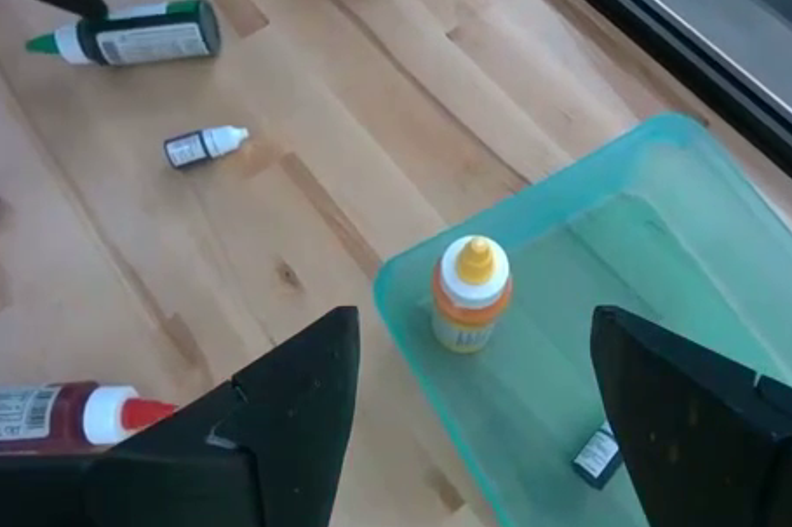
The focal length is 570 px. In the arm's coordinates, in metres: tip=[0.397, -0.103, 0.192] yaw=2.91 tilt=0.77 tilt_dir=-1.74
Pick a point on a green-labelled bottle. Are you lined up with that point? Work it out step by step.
Green-labelled bottle: pixel (164, 32)
Spot straight below the gripper: (480, 433)
Error right in the picture ≈ -0.194 m
Error up in the picture ≈ 0.238 m
Picture right, in the arm's axes = (cos(yaw), sin(yaw)) = (cos(2.91), sin(2.91)) = (-0.973, 0.230)
Picture up, in the arm's axes = (-sin(yaw), cos(yaw)) = (-0.230, -0.973)
Move = error right × picture right + error up × picture up = -0.194 × (-0.973, 0.230) + 0.238 × (-0.230, -0.973) = (0.134, -0.276) m
Goal = tip + move = (0.397, -0.103) + (0.134, -0.276) = (0.531, -0.379) m
Distance to move = √(0.134² + (-0.276)²) = 0.307 m
Lined up (within 0.02 m)? 0.307 ≥ 0.02, so no
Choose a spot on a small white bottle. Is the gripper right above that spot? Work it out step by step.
Small white bottle: pixel (202, 145)
Spot straight below the gripper: (480, 433)
Error right in the picture ≈ -0.164 m
Error up in the picture ≈ 0.164 m
Picture right, in the arm's axes = (cos(yaw), sin(yaw)) = (cos(2.91), sin(2.91)) = (-0.973, 0.230)
Picture up, in the arm's axes = (-sin(yaw), cos(yaw)) = (-0.230, -0.973)
Move = error right × picture right + error up × picture up = -0.164 × (-0.973, 0.230) + 0.164 × (-0.230, -0.973) = (0.122, -0.197) m
Goal = tip + move = (0.397, -0.103) + (0.122, -0.197) = (0.519, -0.300) m
Distance to move = √(0.122² + (-0.197)²) = 0.232 m
Lined up (within 0.02 m)? 0.232 ≥ 0.02, so no
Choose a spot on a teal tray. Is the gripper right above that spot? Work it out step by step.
Teal tray: pixel (648, 233)
Spot straight below the gripper: (480, 433)
Error right in the picture ≈ 0.104 m
Error up in the picture ≈ 0.113 m
Picture right, in the arm's axes = (cos(yaw), sin(yaw)) = (cos(2.91), sin(2.91)) = (-0.973, 0.230)
Picture up, in the arm's axes = (-sin(yaw), cos(yaw)) = (-0.230, -0.973)
Move = error right × picture right + error up × picture up = 0.104 × (-0.973, 0.230) + 0.113 × (-0.230, -0.973) = (-0.127, -0.086) m
Goal = tip + move = (0.397, -0.103) + (-0.127, -0.086) = (0.270, -0.189) m
Distance to move = √((-0.127)² + (-0.086)²) = 0.153 m
Lined up (within 0.02 m)? 0.153 ≥ 0.02, so no
